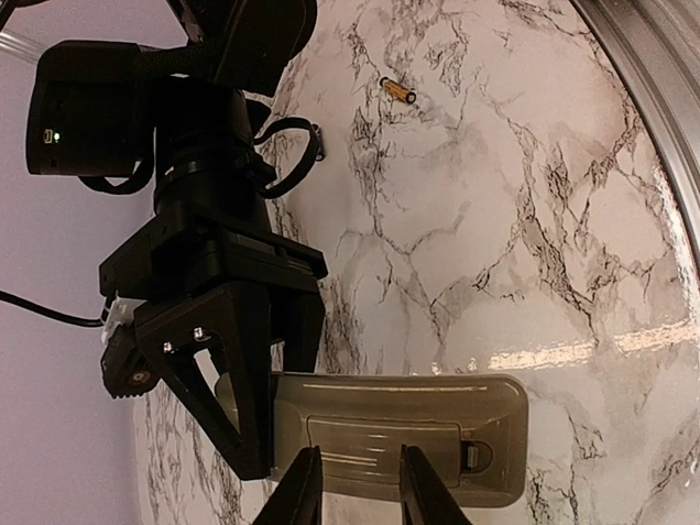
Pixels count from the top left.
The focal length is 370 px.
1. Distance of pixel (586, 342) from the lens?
approx. 16.9 cm
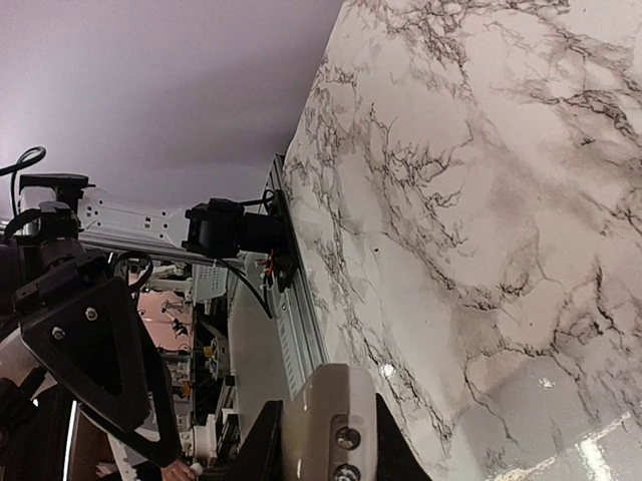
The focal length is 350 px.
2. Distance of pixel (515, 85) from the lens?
approx. 16.5 cm
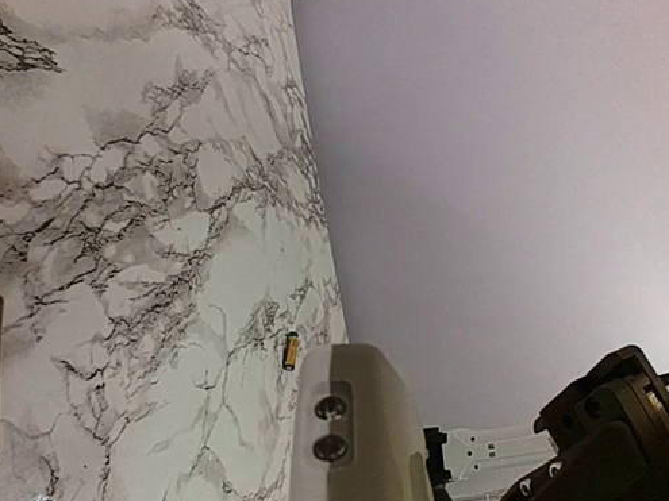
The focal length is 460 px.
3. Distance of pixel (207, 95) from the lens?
approx. 34.9 cm
